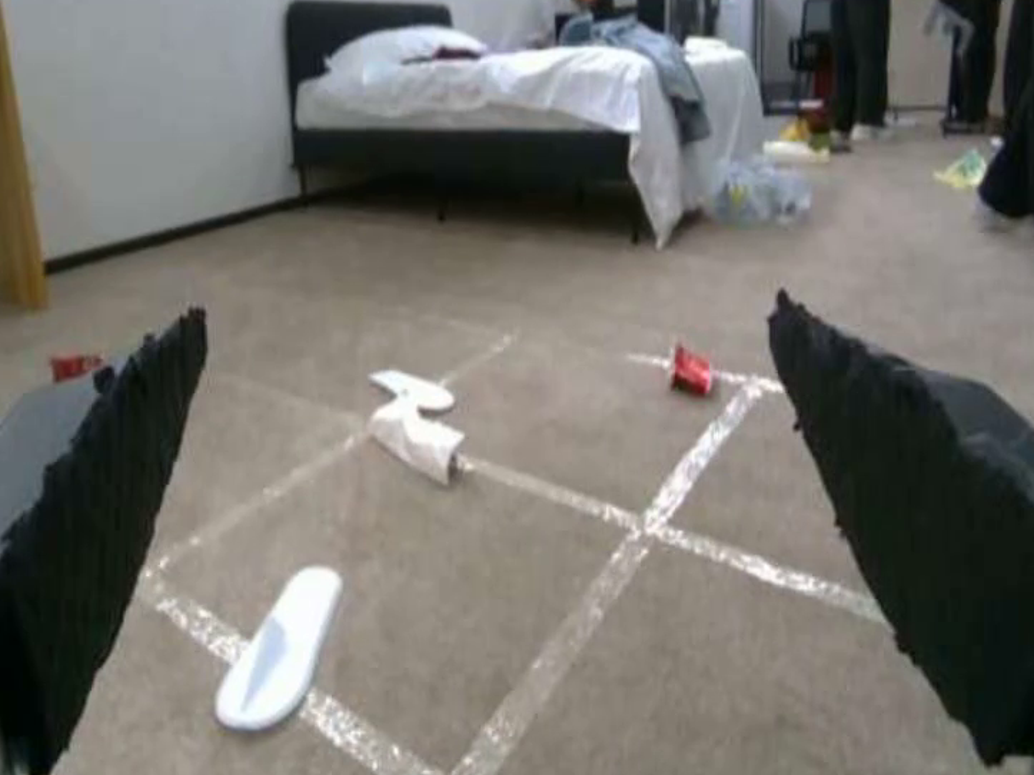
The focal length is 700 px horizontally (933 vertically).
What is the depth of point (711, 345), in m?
1.768
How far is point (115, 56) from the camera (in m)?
2.963
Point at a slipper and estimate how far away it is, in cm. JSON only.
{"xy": [265, 684], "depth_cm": 86.1}
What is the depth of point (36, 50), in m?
2.713
